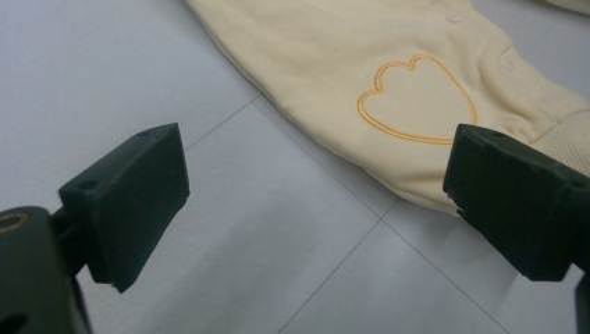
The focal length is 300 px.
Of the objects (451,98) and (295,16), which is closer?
(451,98)

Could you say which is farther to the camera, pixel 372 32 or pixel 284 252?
pixel 372 32

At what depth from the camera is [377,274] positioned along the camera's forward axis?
0.129m

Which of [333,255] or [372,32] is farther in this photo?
[372,32]

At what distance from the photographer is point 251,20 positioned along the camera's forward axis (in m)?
0.175

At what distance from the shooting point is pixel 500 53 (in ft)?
0.533

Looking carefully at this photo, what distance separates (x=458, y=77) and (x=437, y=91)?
17 millimetres

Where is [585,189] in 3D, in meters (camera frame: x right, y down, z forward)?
(0.056, 0.005, 0.057)

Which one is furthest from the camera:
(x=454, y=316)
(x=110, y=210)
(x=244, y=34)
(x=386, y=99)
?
(x=244, y=34)

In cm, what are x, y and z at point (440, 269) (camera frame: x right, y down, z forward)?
(6.4, 4.5, 13.1)

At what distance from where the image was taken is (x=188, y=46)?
0.184 meters

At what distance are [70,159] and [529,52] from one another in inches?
10.67

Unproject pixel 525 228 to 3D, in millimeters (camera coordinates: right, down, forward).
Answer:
(52, 14, 67)

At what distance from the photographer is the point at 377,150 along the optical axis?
0.134m

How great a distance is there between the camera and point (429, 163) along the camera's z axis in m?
0.130

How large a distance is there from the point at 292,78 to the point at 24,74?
5.99 inches

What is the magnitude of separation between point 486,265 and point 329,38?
136 millimetres

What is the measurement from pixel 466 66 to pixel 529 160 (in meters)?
0.117

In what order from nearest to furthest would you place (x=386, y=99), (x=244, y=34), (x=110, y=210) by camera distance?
1. (x=110, y=210)
2. (x=386, y=99)
3. (x=244, y=34)

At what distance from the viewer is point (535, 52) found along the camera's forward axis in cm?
18.9

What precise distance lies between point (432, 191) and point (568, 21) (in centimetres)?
18.3

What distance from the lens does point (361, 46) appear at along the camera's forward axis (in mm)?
165

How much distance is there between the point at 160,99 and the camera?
6.50 inches
